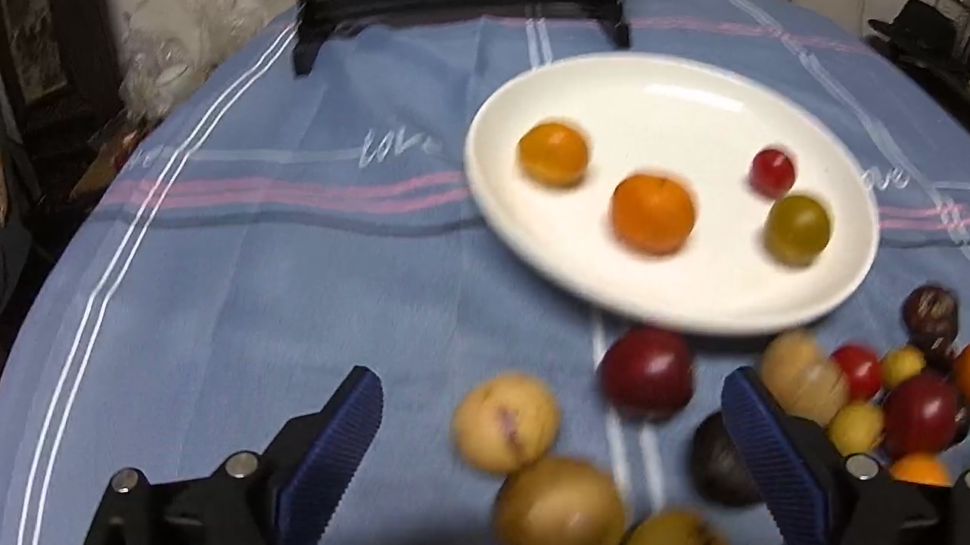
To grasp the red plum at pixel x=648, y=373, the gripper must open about 3.6 cm.
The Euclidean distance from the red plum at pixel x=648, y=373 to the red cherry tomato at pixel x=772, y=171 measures 16.6 cm.
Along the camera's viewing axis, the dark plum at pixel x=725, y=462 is 14.7 cm out.
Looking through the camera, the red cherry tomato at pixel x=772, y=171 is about 26.0 cm away.
